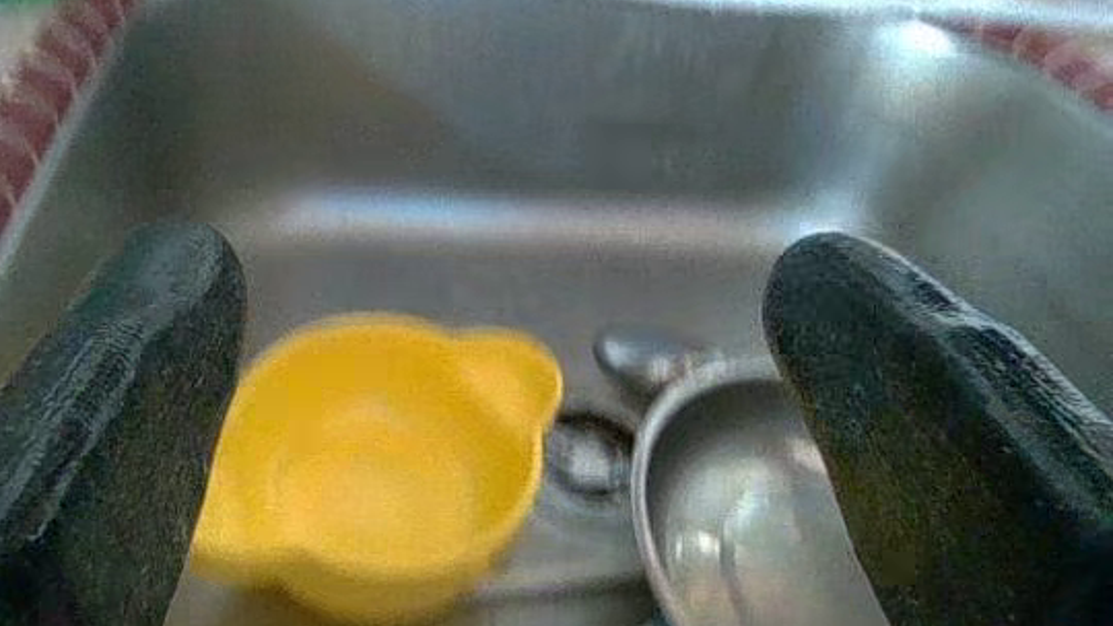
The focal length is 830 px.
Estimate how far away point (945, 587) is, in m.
0.07
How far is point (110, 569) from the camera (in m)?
0.07
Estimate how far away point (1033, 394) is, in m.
0.07
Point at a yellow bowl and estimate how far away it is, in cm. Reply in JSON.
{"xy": [378, 468], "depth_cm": 30.4}
